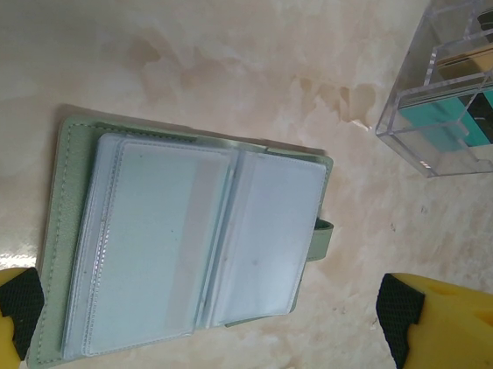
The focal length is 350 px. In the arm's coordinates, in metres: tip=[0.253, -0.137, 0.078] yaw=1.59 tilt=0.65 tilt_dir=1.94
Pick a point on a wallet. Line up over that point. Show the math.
Wallet: at (180, 233)
Going straight down, the gripper lands at: (126, 217)
Gap right in the image: about 0.025 m
Gap up in the image: about -0.014 m
Image right, in the arm's axes = (cos(yaw), sin(yaw)) = (cos(1.59), sin(1.59)) = (-0.019, 1.000)
Image up, in the arm's axes = (-sin(yaw), cos(yaw)) = (-1.000, -0.019)
Move = gap right * image right + gap up * image up = 0.025 * (-0.019, 1.000) + (-0.014) * (-1.000, -0.019) = (0.014, 0.025) m
Goal = tip + move = (0.253, -0.137) + (0.014, 0.025) = (0.267, -0.112) m
Length of the move = sqrt(0.014^2 + 0.025^2) = 0.029 m
Already lined up (within 0.02 m)? 0.029 >= 0.02, so no
